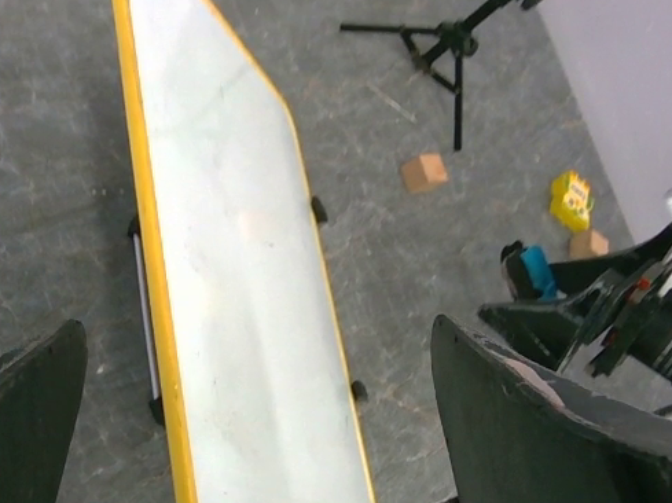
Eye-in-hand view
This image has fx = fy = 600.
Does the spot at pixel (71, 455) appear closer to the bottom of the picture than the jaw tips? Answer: yes
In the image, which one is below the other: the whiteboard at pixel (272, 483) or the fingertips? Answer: the whiteboard at pixel (272, 483)
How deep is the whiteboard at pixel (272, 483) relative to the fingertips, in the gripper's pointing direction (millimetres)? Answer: roughly 11 mm
